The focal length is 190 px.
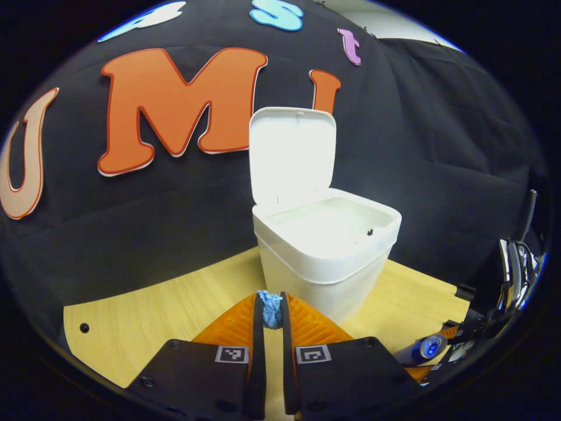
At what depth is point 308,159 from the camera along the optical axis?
0.363 meters

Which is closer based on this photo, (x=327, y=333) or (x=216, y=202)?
(x=327, y=333)

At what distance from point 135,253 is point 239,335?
1.337ft

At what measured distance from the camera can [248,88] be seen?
344mm

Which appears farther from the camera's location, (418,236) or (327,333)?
(418,236)

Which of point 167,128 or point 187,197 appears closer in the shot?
point 167,128

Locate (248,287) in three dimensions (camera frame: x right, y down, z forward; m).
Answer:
(-0.084, 0.232, 0.454)

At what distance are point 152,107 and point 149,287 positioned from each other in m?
0.520

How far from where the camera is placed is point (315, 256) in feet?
0.611

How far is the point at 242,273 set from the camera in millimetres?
504

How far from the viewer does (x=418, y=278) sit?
42.0cm

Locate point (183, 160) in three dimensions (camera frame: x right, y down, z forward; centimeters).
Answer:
(-20.0, -11.9, 33.7)

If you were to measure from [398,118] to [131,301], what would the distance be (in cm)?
118.2

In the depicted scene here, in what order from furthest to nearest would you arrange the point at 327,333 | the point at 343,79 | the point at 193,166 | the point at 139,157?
the point at 343,79 > the point at 193,166 > the point at 139,157 > the point at 327,333

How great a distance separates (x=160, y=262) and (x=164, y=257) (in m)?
0.020

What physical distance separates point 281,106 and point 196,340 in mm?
541

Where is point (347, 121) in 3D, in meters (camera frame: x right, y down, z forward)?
(0.271, -0.400, 0.629)

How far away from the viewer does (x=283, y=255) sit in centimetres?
23.6

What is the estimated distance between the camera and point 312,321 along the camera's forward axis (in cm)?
9.6

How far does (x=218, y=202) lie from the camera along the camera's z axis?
445mm

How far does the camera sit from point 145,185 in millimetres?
301

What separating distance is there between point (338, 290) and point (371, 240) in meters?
0.085

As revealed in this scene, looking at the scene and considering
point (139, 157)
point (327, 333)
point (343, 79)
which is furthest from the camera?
point (343, 79)
